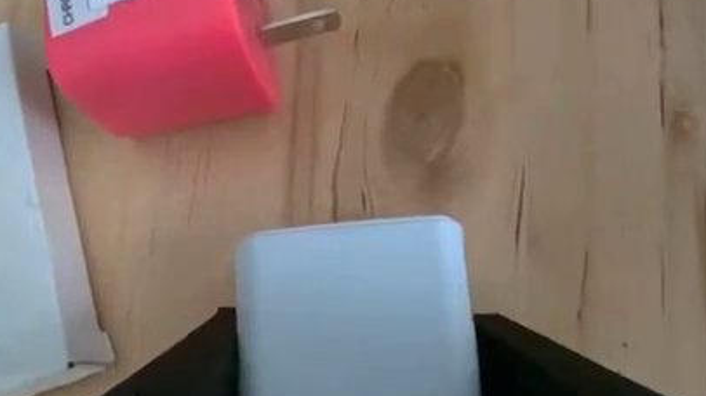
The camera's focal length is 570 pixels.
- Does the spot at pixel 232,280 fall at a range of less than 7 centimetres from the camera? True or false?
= False.
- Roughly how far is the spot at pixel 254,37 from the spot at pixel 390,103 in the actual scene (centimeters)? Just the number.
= 3.3
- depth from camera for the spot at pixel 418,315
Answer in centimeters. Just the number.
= 8.8
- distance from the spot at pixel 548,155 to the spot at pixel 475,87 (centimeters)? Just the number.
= 2.1
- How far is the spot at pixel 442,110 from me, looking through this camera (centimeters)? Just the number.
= 12.4
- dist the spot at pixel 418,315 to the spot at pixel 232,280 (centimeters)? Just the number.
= 4.7
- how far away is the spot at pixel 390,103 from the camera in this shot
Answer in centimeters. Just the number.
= 12.6
